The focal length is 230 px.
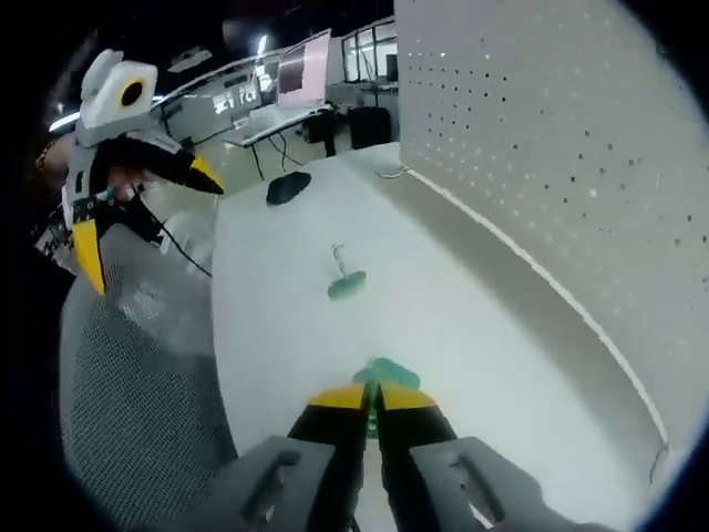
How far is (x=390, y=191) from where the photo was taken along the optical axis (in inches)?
14.96

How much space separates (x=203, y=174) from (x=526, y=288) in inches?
14.31

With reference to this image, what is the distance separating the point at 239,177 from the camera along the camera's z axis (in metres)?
2.354

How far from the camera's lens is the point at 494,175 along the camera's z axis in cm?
24.6

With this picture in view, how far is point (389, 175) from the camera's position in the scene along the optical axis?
41.7 cm

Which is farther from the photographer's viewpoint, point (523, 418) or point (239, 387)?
point (239, 387)

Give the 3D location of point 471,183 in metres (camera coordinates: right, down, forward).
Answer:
(0.143, -0.124, 0.291)

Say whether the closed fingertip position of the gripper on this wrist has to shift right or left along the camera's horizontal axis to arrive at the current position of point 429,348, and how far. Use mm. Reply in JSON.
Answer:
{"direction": "right", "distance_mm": 42}

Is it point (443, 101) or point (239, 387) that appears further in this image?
point (443, 101)

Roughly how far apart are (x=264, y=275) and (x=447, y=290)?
21.9cm

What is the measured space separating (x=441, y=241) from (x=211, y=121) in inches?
249.00

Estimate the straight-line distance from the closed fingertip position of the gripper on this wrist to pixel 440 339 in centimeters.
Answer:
9.3

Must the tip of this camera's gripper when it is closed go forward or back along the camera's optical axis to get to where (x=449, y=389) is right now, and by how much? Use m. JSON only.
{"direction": "forward", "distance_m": 0.043}

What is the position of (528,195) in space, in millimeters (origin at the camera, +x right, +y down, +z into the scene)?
(181, -87, 211)

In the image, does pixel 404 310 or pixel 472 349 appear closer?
pixel 472 349

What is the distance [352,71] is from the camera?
4064 millimetres

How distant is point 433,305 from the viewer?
0.228 metres

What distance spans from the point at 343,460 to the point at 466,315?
0.642 ft

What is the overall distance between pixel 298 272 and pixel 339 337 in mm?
104

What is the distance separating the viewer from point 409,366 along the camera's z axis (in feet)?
0.622

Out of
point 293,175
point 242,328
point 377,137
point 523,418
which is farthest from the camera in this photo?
point 377,137

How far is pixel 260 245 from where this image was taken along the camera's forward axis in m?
0.318

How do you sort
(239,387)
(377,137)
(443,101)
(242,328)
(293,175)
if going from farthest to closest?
(377,137) > (293,175) > (443,101) > (242,328) > (239,387)

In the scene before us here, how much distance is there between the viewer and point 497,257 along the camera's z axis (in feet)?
0.855

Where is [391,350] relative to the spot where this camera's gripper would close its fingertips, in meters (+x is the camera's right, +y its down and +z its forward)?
(0.009, 0.015, 0.073)

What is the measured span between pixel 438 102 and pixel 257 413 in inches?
17.03

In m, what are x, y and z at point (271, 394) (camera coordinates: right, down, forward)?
(-0.088, 0.111, 0.179)
